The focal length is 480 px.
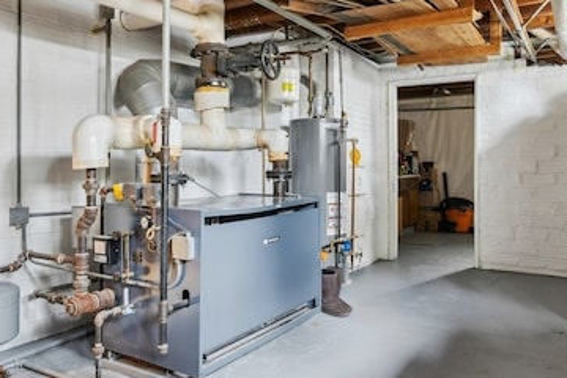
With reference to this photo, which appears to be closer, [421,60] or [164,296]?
[164,296]

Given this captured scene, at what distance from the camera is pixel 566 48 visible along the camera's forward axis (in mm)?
4377

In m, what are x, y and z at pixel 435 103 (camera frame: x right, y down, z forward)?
(2.83, -1.62, 9.11)

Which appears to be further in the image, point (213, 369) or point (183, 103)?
point (183, 103)

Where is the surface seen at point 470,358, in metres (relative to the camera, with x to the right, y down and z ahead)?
(1.15, 1.05, 3.09)

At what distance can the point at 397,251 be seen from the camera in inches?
258

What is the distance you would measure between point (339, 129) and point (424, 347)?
1890 mm

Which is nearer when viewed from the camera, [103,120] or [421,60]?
[103,120]

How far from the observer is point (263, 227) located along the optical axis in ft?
10.3

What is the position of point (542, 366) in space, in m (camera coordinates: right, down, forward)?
(1.54, 1.05, 2.99)

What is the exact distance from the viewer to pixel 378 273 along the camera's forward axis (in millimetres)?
5414

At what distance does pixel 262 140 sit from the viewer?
3789 mm

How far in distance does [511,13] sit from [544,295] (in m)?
2.56

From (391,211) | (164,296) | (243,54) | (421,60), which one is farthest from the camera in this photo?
(391,211)

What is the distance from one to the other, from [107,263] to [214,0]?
6.49 ft

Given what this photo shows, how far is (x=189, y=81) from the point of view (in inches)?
144

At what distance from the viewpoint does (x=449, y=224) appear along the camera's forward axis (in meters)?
8.68

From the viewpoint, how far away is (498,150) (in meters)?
5.64

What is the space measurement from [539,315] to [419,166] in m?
5.34

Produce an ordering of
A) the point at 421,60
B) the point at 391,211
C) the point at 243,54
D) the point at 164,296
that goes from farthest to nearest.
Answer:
1. the point at 391,211
2. the point at 421,60
3. the point at 243,54
4. the point at 164,296

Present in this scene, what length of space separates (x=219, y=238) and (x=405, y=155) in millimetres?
6600

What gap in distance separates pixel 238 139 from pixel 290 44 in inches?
61.8

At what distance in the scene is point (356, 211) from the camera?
17.9 feet
